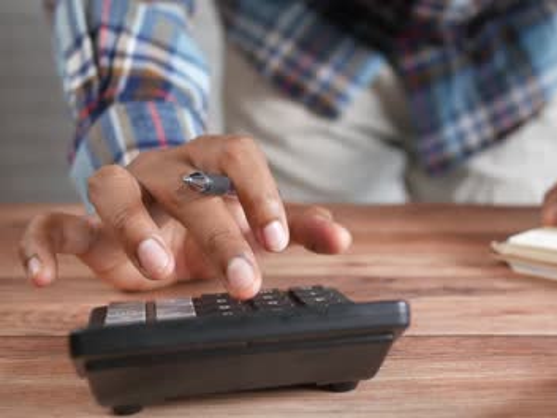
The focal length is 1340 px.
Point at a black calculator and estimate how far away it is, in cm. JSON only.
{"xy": [231, 344], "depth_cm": 57.1}
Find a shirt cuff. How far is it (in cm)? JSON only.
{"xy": [130, 136], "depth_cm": 88.0}
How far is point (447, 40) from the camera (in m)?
1.236
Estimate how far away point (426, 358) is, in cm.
64.7
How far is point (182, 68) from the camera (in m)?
0.966
